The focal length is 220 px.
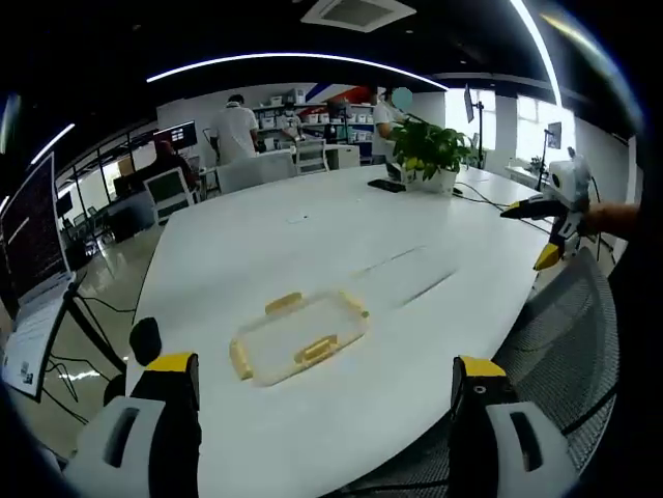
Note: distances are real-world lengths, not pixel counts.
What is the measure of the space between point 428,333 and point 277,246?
38.1cm

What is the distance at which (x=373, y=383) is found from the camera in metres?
0.225

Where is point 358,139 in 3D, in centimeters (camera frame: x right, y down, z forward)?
(76.2, -284.9, 477.6)

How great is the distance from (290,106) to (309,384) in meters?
6.355

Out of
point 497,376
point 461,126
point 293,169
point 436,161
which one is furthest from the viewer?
point 461,126

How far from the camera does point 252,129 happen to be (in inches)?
87.18

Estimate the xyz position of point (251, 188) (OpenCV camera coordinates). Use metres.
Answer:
(-0.398, -0.354, 1.055)

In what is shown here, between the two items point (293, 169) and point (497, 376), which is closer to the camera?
point (497, 376)

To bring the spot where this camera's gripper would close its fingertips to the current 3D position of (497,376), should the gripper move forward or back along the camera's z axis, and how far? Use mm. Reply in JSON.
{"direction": "back", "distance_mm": 56}

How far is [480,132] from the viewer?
1607 millimetres

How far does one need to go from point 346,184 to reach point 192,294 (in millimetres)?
795

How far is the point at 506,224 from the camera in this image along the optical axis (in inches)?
22.00

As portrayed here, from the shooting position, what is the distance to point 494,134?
3.452 m

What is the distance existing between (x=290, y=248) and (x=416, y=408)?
0.409 m

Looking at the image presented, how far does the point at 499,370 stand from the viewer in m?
0.073

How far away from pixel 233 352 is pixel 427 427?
268mm

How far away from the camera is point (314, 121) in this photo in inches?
190.66

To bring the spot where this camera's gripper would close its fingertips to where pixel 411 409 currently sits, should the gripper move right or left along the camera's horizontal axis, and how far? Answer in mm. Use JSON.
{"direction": "right", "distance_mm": 97}

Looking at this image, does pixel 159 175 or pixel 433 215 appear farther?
pixel 159 175

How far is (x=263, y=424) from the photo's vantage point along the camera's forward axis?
0.601 ft

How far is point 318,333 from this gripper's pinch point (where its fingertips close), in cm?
18.2

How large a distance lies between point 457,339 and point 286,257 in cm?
36.5

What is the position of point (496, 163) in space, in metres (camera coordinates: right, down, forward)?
(3.996, -2.199, 3.675)

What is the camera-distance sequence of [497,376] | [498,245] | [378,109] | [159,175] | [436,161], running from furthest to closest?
[159,175]
[378,109]
[436,161]
[498,245]
[497,376]

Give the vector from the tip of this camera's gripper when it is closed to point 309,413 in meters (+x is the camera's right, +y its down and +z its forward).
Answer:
(-0.018, 0.123, 0.073)

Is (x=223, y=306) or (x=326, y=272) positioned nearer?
(x=223, y=306)

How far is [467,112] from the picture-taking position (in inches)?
62.23
